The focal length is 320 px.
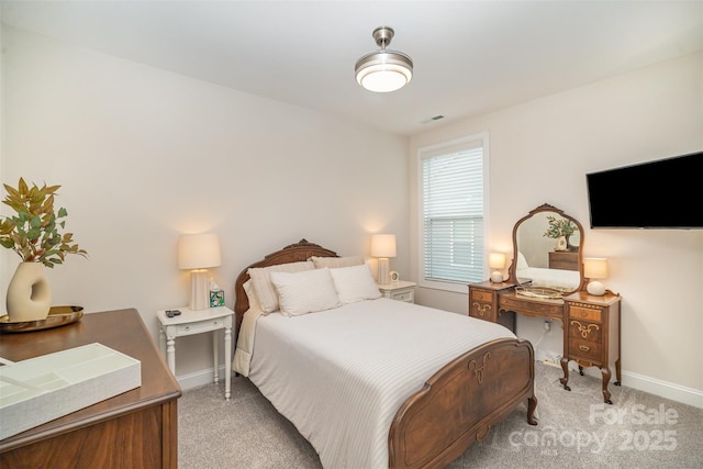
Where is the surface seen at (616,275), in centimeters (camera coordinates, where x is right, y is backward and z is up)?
(238, -289, -36)

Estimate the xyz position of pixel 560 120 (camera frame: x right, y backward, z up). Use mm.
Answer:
(2074, -3188, 1132)

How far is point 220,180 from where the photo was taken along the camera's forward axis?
298 centimetres

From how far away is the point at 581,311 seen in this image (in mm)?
2721

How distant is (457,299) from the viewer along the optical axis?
13.4 feet

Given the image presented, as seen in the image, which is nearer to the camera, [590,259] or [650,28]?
[650,28]

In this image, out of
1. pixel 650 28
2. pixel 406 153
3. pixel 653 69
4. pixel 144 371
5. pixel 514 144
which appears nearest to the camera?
pixel 144 371

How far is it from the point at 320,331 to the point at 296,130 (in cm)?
221

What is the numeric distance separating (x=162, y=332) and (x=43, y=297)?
129 centimetres

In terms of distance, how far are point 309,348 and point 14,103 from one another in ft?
8.27

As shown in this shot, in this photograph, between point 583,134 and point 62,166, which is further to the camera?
point 583,134

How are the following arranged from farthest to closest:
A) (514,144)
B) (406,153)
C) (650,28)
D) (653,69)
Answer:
(406,153) → (514,144) → (653,69) → (650,28)

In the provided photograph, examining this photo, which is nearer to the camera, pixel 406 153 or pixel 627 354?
pixel 627 354

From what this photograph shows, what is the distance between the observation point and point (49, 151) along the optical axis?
225cm

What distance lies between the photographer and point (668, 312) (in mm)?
2637

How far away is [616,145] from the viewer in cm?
287

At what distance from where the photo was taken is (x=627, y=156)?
9.23 feet

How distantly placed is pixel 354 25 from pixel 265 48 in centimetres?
71

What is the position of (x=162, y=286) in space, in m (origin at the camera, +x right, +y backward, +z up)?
(-1.58, -2.69, -0.43)

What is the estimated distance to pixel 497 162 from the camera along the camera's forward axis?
3.69m

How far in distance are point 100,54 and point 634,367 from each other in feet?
16.5

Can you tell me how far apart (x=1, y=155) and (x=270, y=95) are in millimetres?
2031

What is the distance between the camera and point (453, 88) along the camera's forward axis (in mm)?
3066
